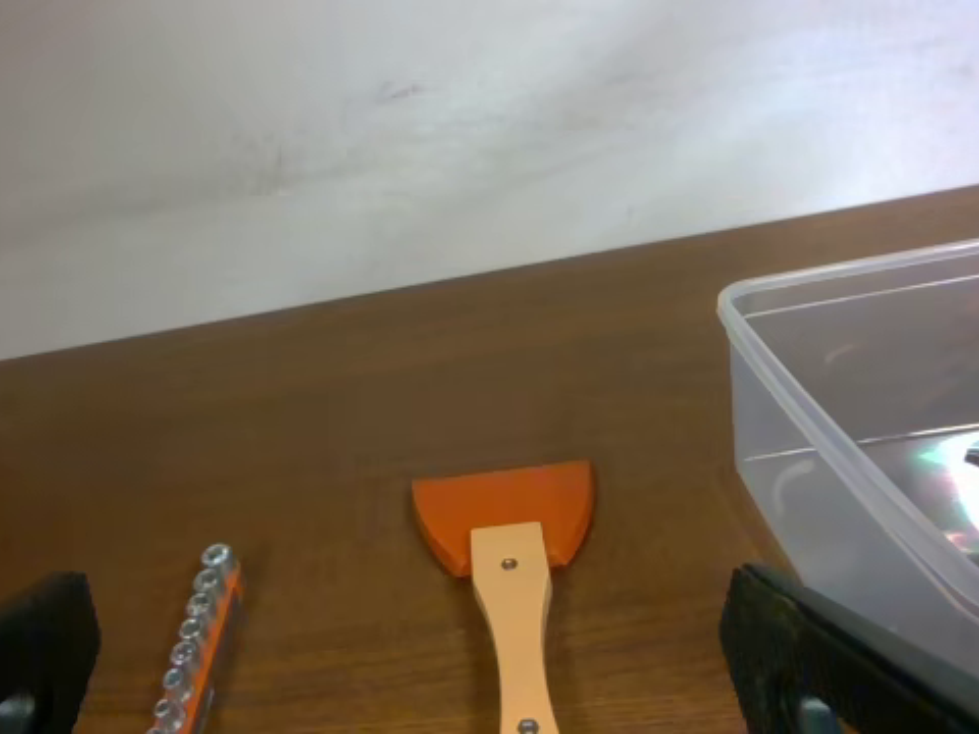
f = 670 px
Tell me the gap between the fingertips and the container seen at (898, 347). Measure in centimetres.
31.0
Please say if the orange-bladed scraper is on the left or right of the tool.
right
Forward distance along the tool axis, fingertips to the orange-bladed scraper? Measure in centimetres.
19.3
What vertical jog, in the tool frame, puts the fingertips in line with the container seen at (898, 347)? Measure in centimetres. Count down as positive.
5.3
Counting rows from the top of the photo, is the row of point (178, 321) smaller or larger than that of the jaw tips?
smaller
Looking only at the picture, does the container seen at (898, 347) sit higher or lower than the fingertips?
higher
